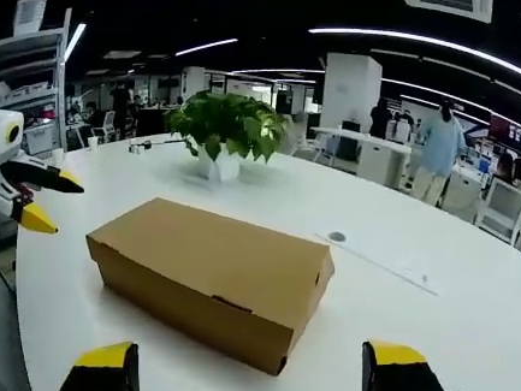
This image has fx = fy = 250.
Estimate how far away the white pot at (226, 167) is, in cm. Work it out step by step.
Physical size ≈ 13.0 cm
Opposite edges: (200, 165), (239, 161)
Size in the image = sqrt((239 - 200)^2 + (165 - 161)^2) = 39 px
Depth = focal length * physical size / size in the image = 250 * 13.0 / 39 = 83.3 cm
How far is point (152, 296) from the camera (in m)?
0.281
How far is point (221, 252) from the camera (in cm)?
29.1
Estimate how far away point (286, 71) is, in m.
5.314
